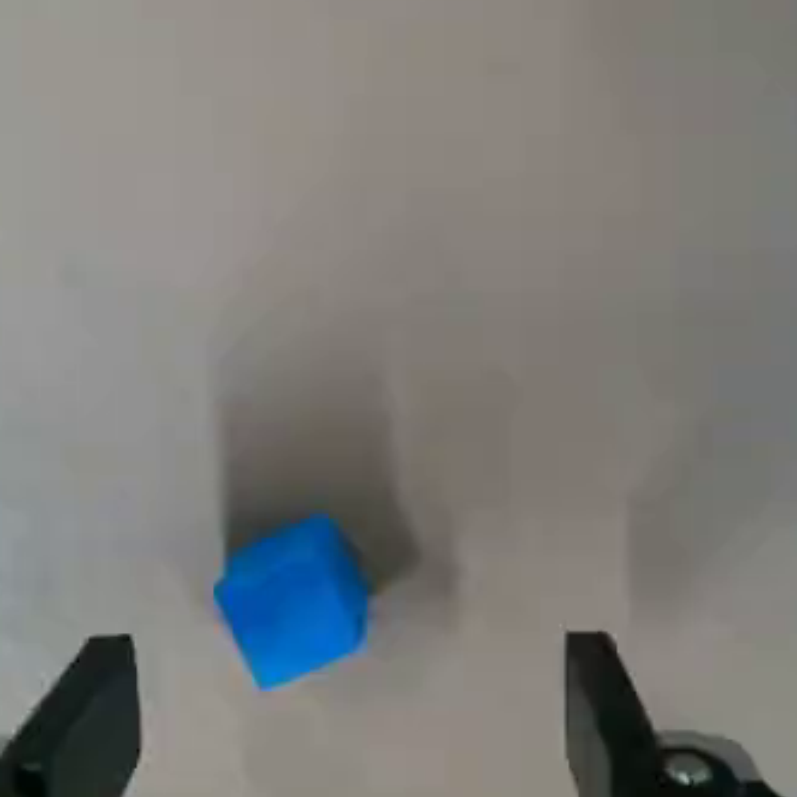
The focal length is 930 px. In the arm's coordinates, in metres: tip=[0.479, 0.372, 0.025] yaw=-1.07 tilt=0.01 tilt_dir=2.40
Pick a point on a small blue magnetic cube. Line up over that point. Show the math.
Small blue magnetic cube: pixel (291, 601)
Spot straight below the gripper: (358, 650)
Offset right in the picture: about -0.011 m
Offset up in the picture: about 0.008 m
Picture right, in the arm's axes = (cos(yaw), sin(yaw)) = (cos(-1.07), sin(-1.07)) = (0.480, -0.877)
Picture up, in the arm's axes = (-sin(yaw), cos(yaw)) = (0.877, 0.480)
Move = offset right * picture right + offset up * picture up = -0.011 * (0.480, -0.877) + 0.008 * (0.877, 0.480) = (0.002, 0.013) m
New position = tip + move = (0.479, 0.372) + (0.002, 0.013) = (0.481, 0.385) m
Length of the move = sqrt(0.002^2 + 0.013^2) = 0.013 m
Lined up to begin with (within 0.02 m)? 0.013 < 0.02, so yes
